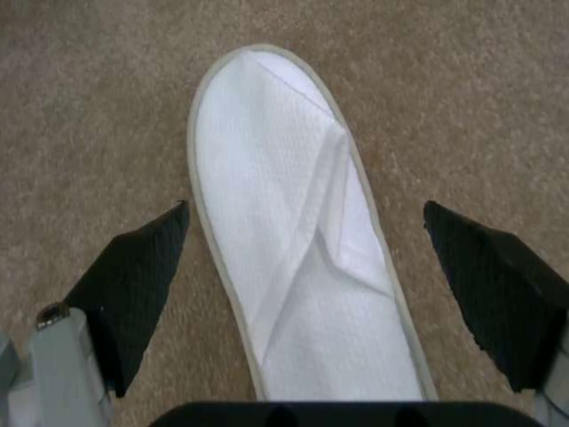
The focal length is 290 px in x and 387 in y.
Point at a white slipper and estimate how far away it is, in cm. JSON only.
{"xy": [317, 346], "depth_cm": 17.6}
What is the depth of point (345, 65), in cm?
25.1
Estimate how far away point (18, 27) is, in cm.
29.6
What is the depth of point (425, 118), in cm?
23.1
